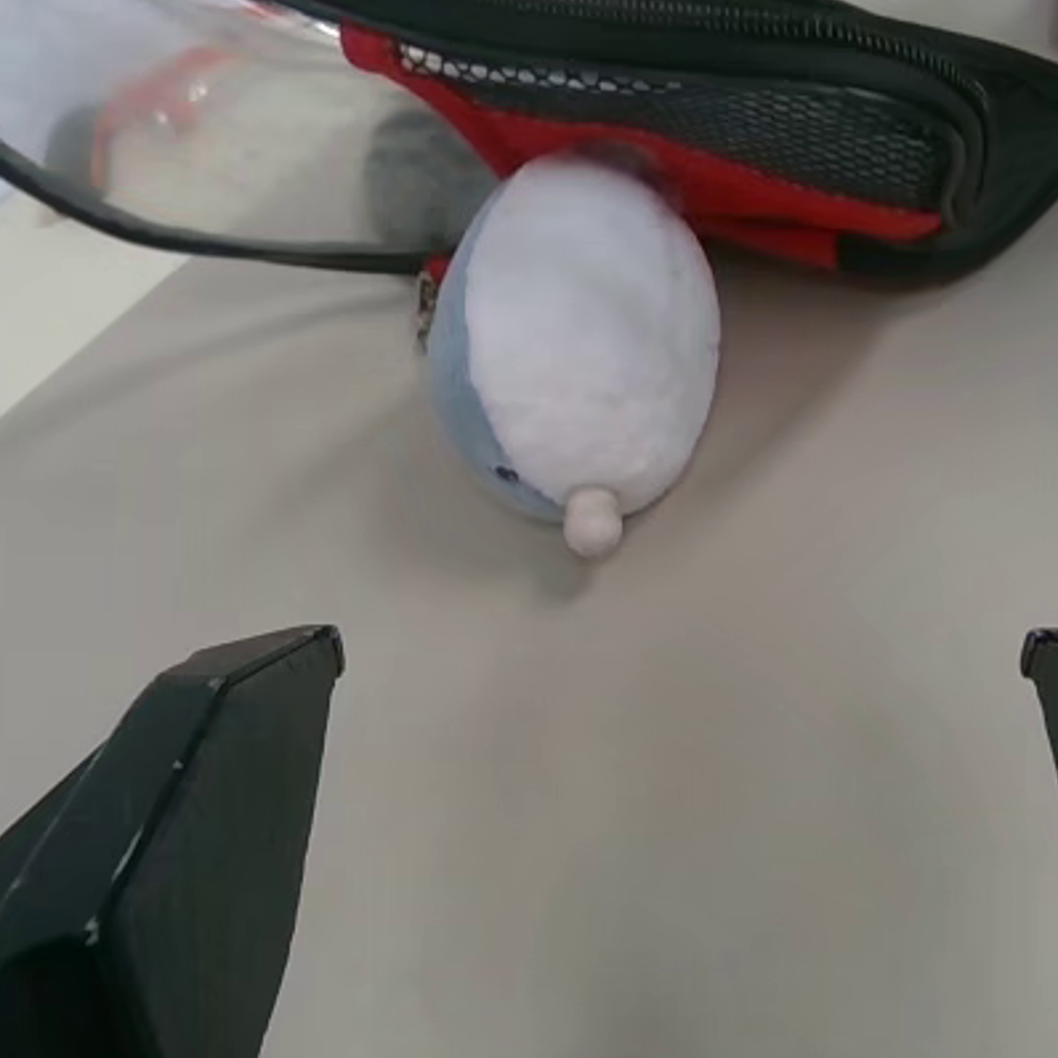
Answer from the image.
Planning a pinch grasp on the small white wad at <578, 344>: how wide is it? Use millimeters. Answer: approximately 69 millimeters
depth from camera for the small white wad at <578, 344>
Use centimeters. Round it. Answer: approximately 22 centimeters
